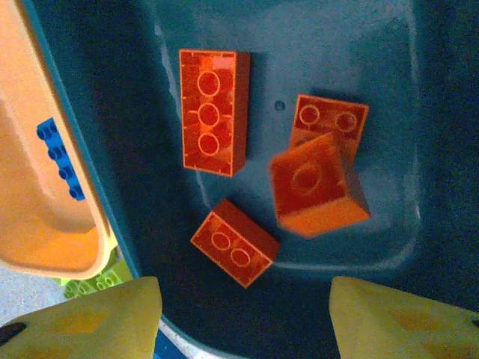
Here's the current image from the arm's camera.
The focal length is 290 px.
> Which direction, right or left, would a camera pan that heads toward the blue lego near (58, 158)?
Left.
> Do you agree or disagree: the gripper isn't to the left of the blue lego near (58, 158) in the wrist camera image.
Agree.
